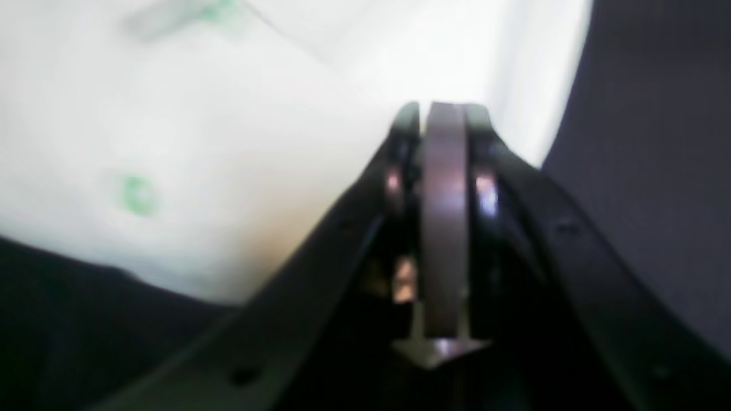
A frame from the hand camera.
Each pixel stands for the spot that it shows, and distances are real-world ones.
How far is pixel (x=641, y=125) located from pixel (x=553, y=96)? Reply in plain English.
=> The distance of pixel (x=641, y=125) from pixel (x=553, y=96) is about 2.9 centimetres.
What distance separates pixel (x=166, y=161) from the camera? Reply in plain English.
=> Looking through the camera, pixel (x=166, y=161) is about 21.6 centimetres away.
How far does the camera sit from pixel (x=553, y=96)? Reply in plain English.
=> Pixel (x=553, y=96) sits 17.1 centimetres from the camera.
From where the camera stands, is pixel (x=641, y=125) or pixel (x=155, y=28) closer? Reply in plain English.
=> Of pixel (x=641, y=125) and pixel (x=155, y=28), the lower depth value goes to pixel (x=641, y=125).
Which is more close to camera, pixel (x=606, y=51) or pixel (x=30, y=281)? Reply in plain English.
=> Of pixel (x=606, y=51) and pixel (x=30, y=281), nearest the camera position is pixel (x=606, y=51).
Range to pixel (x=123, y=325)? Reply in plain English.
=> From where the picture was taken, pixel (x=123, y=325) is about 23.4 centimetres away.
